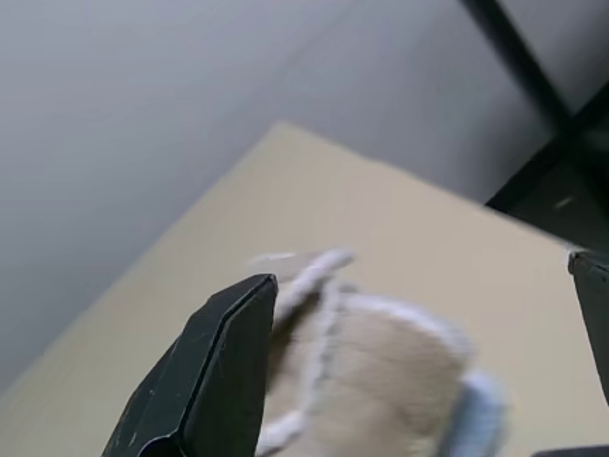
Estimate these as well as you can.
Prompt: Work out which of pixel (588,406) and pixel (147,397) is closer to the camera.
Response: Between pixel (588,406) and pixel (147,397), the one that comes first in depth is pixel (147,397).

Prompt: quick check: pixel (231,333) or pixel (322,445) closer to cam?
Response: Measured from the camera, the closer of pixel (231,333) and pixel (322,445) is pixel (231,333).

Prompt: Does pixel (327,361) lie beyond 20 in of the camera? True or false?
Response: false

Prompt: What is the depth value of pixel (346,429)? Measure in inches. Round it.
Response: The estimated depth of pixel (346,429) from the camera is 8 in.

Prompt: At what distance from the camera does pixel (519,425) appear? Measure in inches. Round it.
Response: Pixel (519,425) lies at roughly 8 in from the camera.

Prompt: What is the true 3D distance from pixel (327,361) to pixel (231,333)? Measure in inches. Round it.
Response: Going straight from pixel (327,361) to pixel (231,333) covers 5 in.

